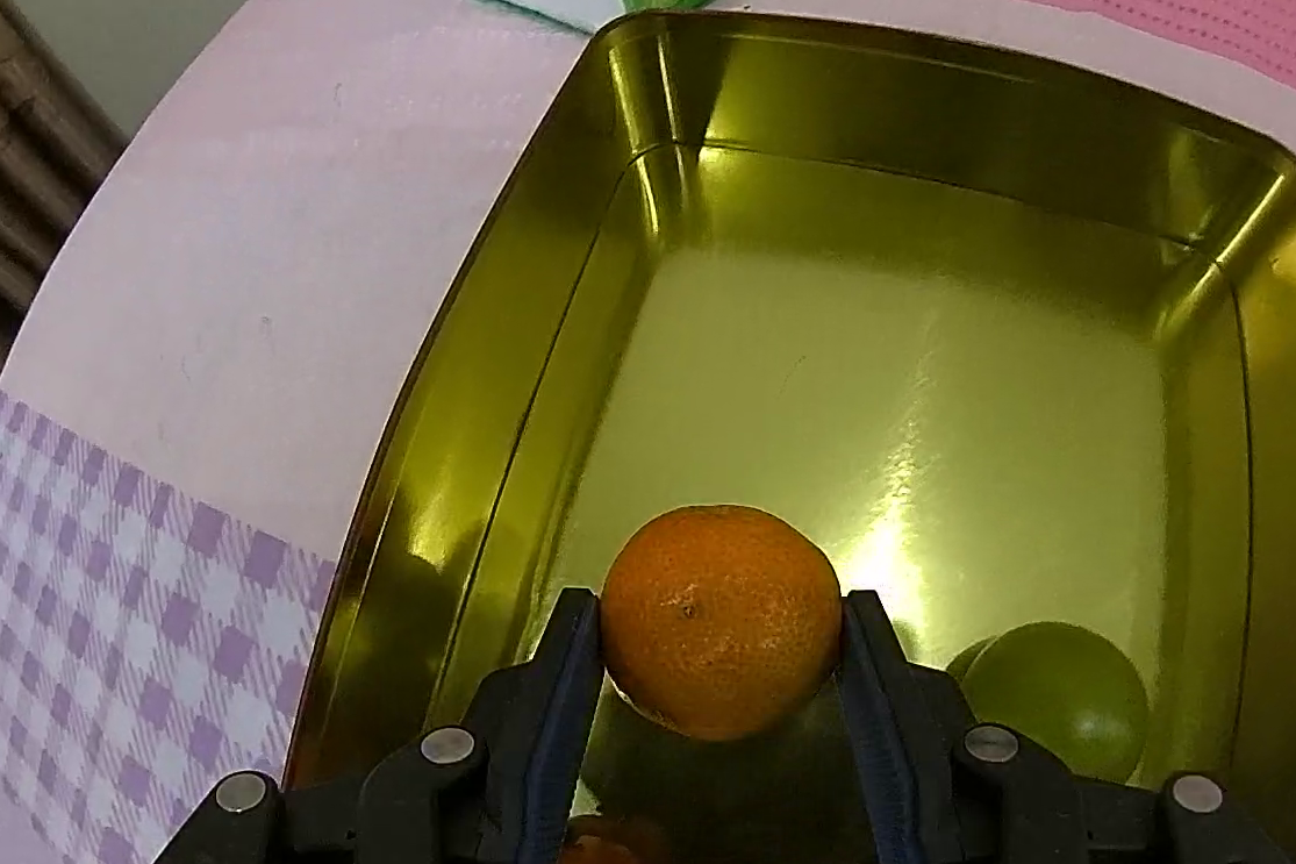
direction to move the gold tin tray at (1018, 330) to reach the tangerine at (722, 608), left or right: left
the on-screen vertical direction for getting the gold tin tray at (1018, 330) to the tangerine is down
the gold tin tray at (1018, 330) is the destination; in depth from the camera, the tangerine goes farther
